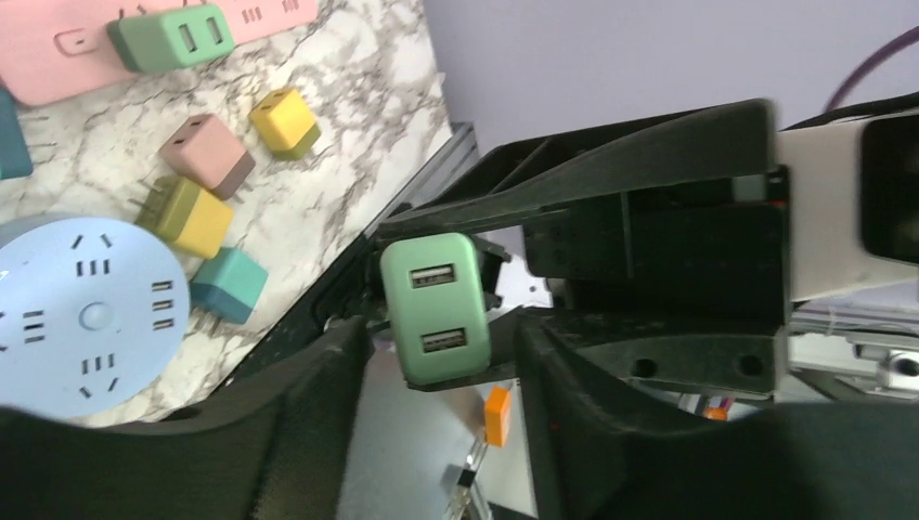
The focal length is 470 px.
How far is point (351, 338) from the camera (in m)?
0.125
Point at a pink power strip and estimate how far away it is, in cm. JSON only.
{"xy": [59, 56], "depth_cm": 22.9}
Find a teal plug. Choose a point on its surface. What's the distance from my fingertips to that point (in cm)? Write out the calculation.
Where the fingertips would meet: pixel (440, 324), depth ≈ 14.9 cm
Teal plug: pixel (228, 281), depth ≈ 32.9 cm
Forward = object depth − fingertip depth = 32.9 − 14.9 = 18.0 cm
Right of the fingertips ≈ -15.9 cm
Down from the fingertips ≈ -0.8 cm
Distance = √(forward² + right² + down²) = √(18.0² + (-15.9)² + (-0.8)²) = 24.0 cm
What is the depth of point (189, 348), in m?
0.335
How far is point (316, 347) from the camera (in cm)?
11.2
